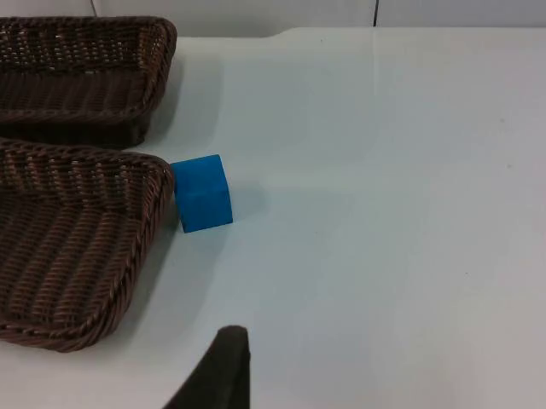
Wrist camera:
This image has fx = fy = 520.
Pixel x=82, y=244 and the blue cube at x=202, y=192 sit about 12.1 cm from each other.
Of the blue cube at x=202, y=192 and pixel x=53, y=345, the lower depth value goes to pixel x=53, y=345.
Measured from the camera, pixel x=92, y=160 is 48.3 cm away.
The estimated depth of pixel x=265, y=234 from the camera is 49.7 cm.
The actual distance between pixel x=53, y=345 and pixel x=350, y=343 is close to 22.3 cm.
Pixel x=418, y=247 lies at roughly 48.0 cm from the camera.
